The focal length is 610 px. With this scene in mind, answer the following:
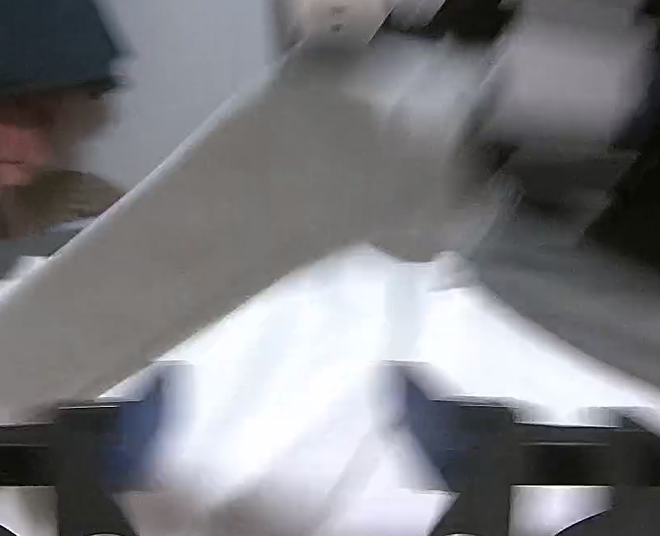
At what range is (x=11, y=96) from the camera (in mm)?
1284

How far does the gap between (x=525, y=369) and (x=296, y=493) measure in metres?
0.152

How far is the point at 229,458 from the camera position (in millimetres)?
275

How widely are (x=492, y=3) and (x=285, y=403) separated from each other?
23.5cm

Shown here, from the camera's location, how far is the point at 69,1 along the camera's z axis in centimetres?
128.3

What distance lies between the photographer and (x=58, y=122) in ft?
5.512

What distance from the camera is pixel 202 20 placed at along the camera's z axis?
1.703 meters

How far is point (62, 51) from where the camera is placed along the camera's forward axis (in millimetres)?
1307

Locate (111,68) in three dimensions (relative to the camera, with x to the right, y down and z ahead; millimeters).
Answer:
(-569, -521, 1467)

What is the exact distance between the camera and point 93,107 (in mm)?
1701

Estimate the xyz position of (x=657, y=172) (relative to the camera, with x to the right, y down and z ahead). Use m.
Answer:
(0.078, -0.021, 0.129)

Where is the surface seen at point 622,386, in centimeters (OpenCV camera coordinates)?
(16.1, 6.6, 30.4)

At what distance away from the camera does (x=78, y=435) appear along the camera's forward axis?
8.7 cm

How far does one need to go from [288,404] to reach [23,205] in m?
1.552

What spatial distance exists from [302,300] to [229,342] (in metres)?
0.073

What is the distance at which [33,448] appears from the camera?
0.081 metres

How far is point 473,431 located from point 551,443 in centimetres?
1.3

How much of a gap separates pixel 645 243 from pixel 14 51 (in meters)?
1.453
